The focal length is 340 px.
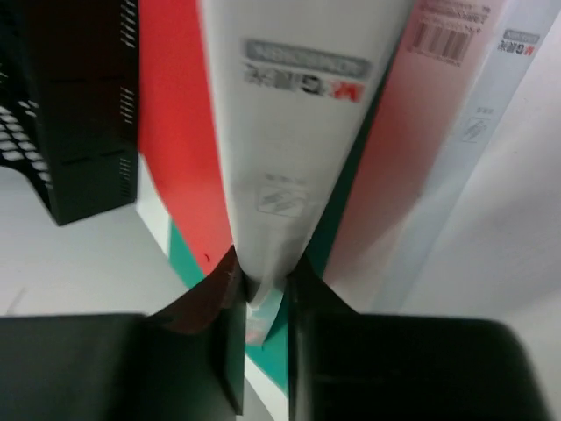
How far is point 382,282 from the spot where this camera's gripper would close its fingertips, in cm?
7.0

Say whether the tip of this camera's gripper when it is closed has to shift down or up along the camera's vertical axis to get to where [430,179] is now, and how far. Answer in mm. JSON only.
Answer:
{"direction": "up", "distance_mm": 31}

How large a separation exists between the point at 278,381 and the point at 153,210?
0.228 metres

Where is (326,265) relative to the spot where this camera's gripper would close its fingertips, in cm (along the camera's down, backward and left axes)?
(1.3, -5.5, -3.2)

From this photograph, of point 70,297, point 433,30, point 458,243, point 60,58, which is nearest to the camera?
point 433,30

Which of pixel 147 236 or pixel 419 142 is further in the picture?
pixel 147 236

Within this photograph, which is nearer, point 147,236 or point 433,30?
point 433,30

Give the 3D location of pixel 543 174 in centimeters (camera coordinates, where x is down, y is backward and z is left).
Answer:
(-1.5, -12.9, -9.9)

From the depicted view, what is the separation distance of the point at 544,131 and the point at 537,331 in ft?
0.285

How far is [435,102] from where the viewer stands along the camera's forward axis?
0.131 m

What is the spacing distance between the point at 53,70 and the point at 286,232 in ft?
0.840

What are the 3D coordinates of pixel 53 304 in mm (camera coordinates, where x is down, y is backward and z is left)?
(112, -425, 288)

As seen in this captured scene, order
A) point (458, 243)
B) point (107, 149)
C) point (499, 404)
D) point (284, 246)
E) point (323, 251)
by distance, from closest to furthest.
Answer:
point (499, 404)
point (284, 246)
point (458, 243)
point (323, 251)
point (107, 149)

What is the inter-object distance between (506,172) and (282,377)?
241mm

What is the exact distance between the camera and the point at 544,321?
0.478ft

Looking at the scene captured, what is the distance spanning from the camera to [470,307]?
167 millimetres

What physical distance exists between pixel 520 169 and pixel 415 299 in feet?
0.283

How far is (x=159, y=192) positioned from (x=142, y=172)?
2.04 inches

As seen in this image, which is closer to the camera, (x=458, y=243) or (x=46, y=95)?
(x=458, y=243)

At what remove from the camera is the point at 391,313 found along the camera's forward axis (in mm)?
191

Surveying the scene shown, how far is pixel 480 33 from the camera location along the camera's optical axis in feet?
0.371

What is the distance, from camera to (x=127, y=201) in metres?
0.410

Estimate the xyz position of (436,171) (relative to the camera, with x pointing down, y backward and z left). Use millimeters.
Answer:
(-18, -140, -63)

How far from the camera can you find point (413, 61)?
13.3 cm

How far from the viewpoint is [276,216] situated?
0.083 meters

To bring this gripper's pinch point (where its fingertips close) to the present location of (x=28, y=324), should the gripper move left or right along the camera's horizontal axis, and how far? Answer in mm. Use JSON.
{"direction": "left", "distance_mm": 19}

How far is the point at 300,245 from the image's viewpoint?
3.82 inches
